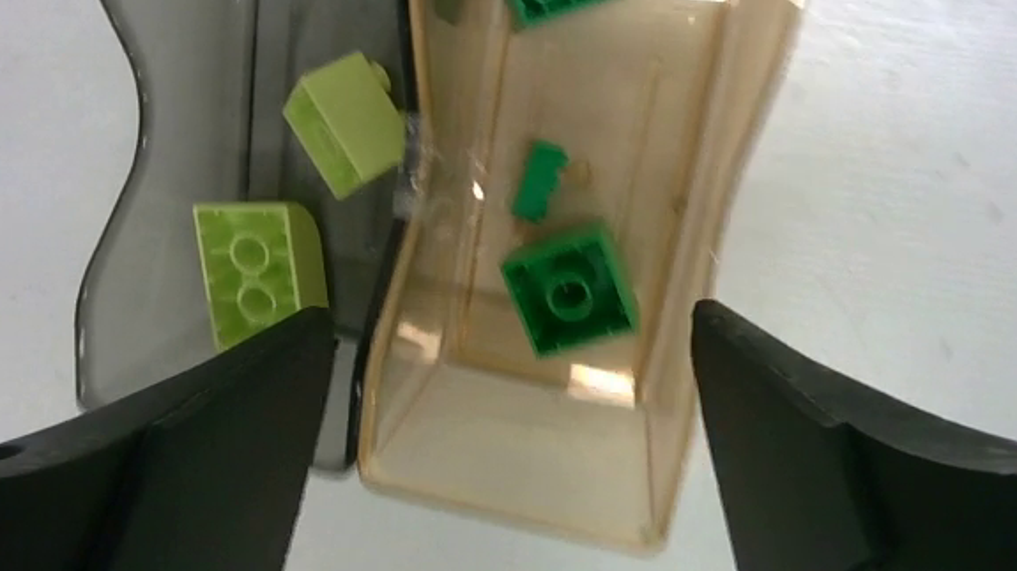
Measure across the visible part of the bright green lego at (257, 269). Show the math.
Real size ≈ 3.6 cm
Edge pixels: (203, 278), (322, 259)
Size in the image = sqrt((322 - 203)^2 + (278 - 259)^2) = 121 px
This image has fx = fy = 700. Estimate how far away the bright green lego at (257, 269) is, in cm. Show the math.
Distance from the camera = focal length * real size / size in the image = 700 * 3.6 / 121 = 20.8 cm
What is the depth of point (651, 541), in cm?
17.2
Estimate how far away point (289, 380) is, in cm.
12.4
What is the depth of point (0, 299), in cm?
26.0
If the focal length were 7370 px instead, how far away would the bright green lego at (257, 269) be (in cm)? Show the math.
Distance from the camera = focal length * real size / size in the image = 7370 * 3.6 / 121 = 219.3 cm
